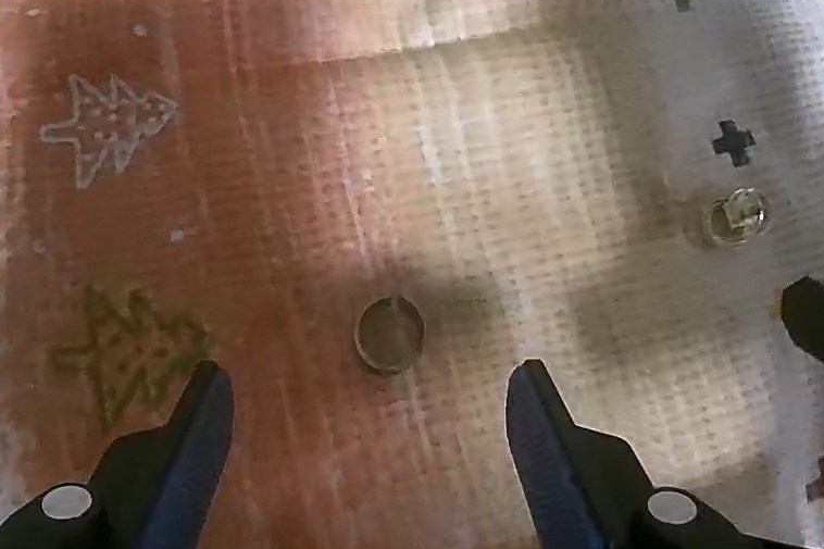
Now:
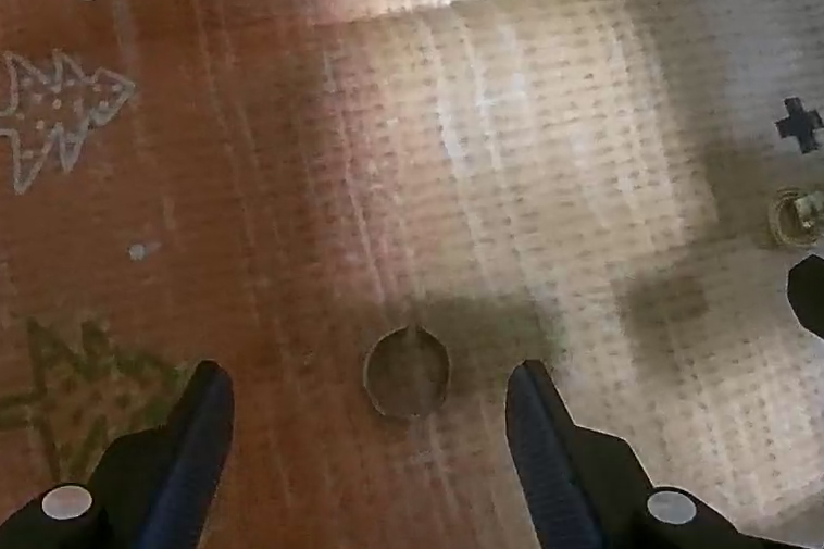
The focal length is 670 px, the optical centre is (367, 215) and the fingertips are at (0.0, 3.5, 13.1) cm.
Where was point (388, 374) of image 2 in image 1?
[375, 334]
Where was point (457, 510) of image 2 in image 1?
[430, 450]
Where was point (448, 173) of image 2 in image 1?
[427, 180]
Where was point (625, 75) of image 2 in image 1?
[575, 102]
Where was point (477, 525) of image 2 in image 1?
[447, 463]
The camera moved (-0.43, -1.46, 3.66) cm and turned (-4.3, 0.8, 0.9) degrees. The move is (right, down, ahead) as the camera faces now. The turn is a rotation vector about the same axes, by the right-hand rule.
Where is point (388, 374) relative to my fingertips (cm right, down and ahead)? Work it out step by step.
Same point in image 1: (375, 334)
Lens distortion: small
Corrected for the turn = (375, 334) rotated by (4.3, -0.8, -0.9) degrees = (367, 283)
Shift in y = 283 - 374 = -91 px
Pixels from centre = 283 - 215 = 68 px
Depth = (focal length · move down - pixels from centre · move ahead) / shift = (670 · (-1.46) - 68 · 3.66) / (-91) = (-978.2 - 248.88) / (-91) = -1227.08 / (-91) = 13.5 cm
Right of the camera = (x - centre x) · depth / focal length = (388 - 367) · 13.5 / 670 = 0.4 cm
Down from the camera = (y - centre y) · depth / focal length = (374 - 215) · 13.5 / 670 = 3.2 cm
Offset = (right, down, depth) - fingertips = (0.4, 3.2, 13.5) - (0.0, 3.5, 13.1) = (0.4, -0.3, 0.4) cm
Would the fingertips close on that exact spot? yes
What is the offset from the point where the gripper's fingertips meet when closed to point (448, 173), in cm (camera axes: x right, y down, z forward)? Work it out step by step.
Same point in image 1: (427, 180)
Lens distortion: small
Corrected for the turn = (427, 180) rotated by (4.3, -0.8, -0.9) degrees = (417, 128)
Shift in y = 128 - 173 = -45 px
Pixels from centre = 128 - 215 = -87 px
Depth = (focal length · move down - pixels from centre · move ahead) / shift = (670 · (-1.46) - (-87) · 3.66) / (-45) = (-978.2 - (-318.42)) / (-45) = -659.78 / (-45) = 14.7 cm
Right of the camera = (x - centre x) · depth / focal length = (448 - 367) · 14.7 / 670 = 1.8 cm
Down from the camera = (y - centre y) · depth / focal length = (173 - 215) · 14.7 / 670 = -0.9 cm
Offset = (right, down, depth) - fingertips = (1.8, -0.9, 14.7) - (0.0, 3.5, 13.1) = (1.8, -4.4, 1.6) cm
Would the fingertips close on that exact spot? no
